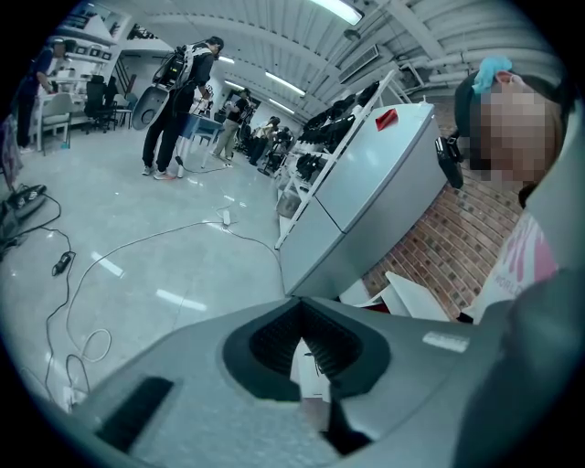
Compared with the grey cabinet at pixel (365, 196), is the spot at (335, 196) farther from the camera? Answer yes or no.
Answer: yes
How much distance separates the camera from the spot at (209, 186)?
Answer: 165.3 centimetres
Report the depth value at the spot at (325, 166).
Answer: 104.9 centimetres
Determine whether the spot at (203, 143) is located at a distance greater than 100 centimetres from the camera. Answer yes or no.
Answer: yes
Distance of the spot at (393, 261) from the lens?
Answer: 93.4 centimetres
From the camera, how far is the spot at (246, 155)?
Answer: 444.9 centimetres
